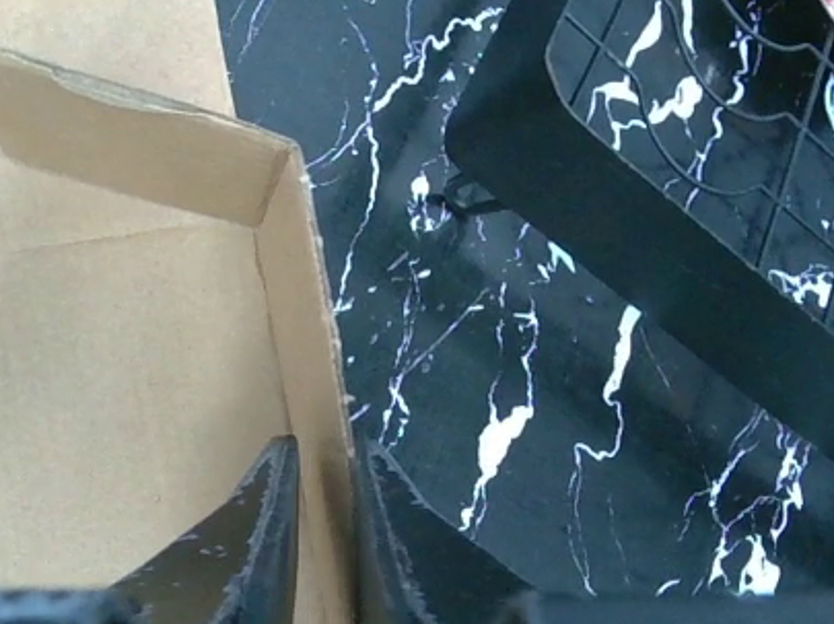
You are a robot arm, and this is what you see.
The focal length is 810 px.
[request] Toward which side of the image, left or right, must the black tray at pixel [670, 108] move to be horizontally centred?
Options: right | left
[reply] left
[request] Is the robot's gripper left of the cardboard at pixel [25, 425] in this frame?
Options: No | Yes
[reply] No
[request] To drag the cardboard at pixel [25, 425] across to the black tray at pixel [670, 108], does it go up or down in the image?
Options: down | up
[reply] up
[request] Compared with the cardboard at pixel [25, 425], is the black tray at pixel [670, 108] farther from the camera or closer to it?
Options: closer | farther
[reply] farther
